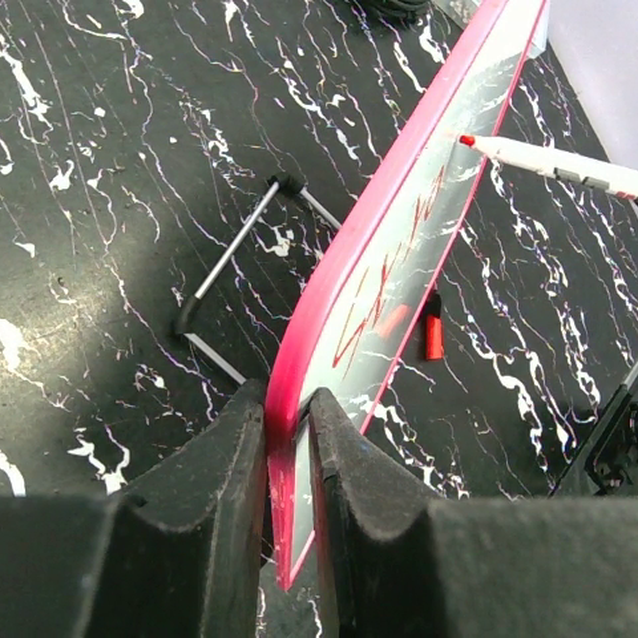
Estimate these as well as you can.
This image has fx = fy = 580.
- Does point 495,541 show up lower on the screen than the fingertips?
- Yes.
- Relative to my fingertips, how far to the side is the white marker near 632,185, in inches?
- 5.0 in right, more or less.
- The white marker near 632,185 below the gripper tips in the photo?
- No.
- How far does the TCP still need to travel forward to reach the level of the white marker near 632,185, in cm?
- It's 9.4 cm.
